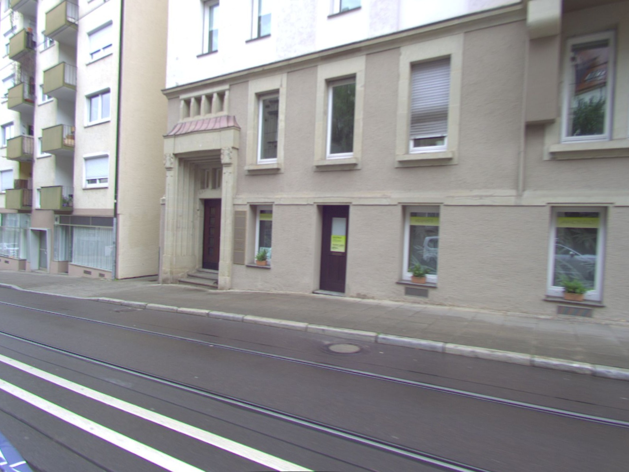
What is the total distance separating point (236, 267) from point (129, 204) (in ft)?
22.1

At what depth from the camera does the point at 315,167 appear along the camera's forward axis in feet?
33.5

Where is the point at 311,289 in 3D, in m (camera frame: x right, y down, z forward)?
(-0.08, 1.35, 10.16)

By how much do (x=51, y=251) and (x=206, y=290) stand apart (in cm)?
1152

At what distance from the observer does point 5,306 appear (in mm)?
9460

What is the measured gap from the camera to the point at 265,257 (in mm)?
11062

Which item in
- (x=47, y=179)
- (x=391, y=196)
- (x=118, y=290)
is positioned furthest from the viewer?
(x=47, y=179)

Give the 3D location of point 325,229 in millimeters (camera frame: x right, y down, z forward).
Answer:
(275, -171, 10286)

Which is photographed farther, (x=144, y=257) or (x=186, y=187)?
(x=144, y=257)

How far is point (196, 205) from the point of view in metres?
13.4

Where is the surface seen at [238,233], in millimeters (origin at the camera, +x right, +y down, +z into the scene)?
(-2248, -83, 11403)

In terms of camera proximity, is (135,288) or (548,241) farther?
(135,288)

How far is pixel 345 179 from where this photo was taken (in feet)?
32.0

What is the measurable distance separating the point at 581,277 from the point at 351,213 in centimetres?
491

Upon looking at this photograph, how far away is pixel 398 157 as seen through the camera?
8915 millimetres

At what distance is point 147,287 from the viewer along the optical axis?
12.4 metres

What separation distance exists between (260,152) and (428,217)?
5208 mm

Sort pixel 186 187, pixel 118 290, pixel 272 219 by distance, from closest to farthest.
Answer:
pixel 272 219 < pixel 118 290 < pixel 186 187

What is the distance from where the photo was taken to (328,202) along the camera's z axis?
9.88m

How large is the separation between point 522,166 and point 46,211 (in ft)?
67.5

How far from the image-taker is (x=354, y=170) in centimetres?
962

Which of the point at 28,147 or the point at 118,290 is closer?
the point at 118,290

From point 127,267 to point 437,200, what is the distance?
40.6 feet
